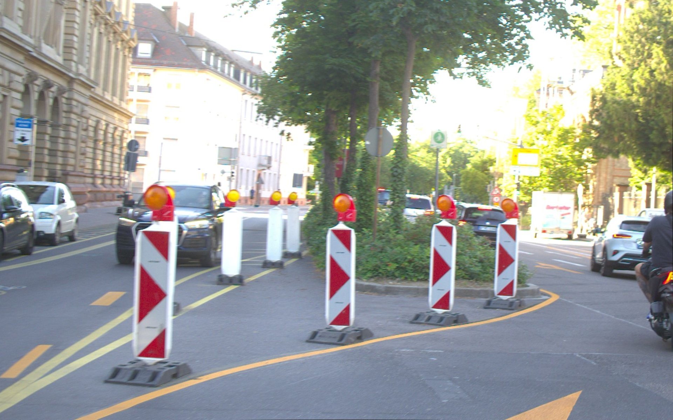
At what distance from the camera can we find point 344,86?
32.8 meters

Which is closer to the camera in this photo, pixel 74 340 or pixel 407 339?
pixel 74 340

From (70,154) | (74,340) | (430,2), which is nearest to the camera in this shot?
(74,340)

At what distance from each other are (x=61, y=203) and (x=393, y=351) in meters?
18.6

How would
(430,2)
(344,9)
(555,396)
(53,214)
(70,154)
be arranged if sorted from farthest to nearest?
(70,154) → (344,9) → (53,214) → (430,2) → (555,396)

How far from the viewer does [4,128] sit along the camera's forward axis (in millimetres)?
36156

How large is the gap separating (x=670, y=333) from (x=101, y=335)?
575cm

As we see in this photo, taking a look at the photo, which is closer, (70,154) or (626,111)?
(70,154)

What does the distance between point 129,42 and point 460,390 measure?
61114mm

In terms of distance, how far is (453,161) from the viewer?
27.6m

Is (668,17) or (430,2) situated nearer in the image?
(430,2)

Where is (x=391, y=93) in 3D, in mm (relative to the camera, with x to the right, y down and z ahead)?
(1498, -2945, 31788)

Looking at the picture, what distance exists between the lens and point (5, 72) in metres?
35.7

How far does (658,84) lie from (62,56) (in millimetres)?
27158

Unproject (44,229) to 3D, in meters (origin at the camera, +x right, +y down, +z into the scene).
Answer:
(-6.08, 0.50, 25.24)

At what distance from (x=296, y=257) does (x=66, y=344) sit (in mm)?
15986

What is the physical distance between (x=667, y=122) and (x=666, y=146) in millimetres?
1388

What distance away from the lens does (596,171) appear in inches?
2920

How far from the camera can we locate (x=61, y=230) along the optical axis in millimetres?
28525

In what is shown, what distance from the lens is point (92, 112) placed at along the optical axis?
51.7 m

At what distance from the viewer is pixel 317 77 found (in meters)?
32.3

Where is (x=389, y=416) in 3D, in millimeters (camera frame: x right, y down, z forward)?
(382, 1456, 8351)

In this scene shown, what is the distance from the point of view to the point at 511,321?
14701 mm
